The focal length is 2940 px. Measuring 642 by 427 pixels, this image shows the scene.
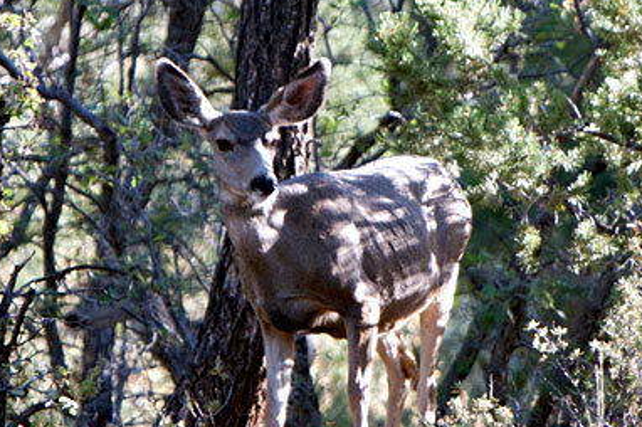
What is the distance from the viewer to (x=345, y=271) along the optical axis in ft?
55.4

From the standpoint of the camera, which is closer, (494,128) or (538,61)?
(494,128)

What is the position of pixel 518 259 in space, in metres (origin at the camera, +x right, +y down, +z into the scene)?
(1.79, 0.42, 26.53)

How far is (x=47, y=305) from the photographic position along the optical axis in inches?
670

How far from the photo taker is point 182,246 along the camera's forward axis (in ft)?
91.3

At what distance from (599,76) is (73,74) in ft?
18.0

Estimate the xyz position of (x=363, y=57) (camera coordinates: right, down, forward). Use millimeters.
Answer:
(516, -1871, 35375)

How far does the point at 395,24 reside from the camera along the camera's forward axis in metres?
23.4

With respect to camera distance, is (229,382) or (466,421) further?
(229,382)

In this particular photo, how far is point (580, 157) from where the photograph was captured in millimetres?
22149

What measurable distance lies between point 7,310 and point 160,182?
33.4ft

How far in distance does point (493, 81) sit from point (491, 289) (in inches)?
138

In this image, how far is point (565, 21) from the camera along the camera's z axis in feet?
102

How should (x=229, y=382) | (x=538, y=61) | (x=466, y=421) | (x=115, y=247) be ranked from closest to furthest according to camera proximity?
(x=466, y=421)
(x=229, y=382)
(x=115, y=247)
(x=538, y=61)

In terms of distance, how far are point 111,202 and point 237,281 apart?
9475 mm

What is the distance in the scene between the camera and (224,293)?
18258 millimetres

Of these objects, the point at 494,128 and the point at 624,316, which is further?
the point at 494,128

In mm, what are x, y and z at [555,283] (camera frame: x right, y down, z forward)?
(2207, 656, 27613)

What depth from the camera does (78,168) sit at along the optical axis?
30610 mm

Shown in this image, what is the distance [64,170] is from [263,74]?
25.3ft

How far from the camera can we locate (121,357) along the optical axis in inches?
1080

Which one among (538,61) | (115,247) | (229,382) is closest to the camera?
(229,382)

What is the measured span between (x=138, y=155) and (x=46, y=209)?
5867 millimetres
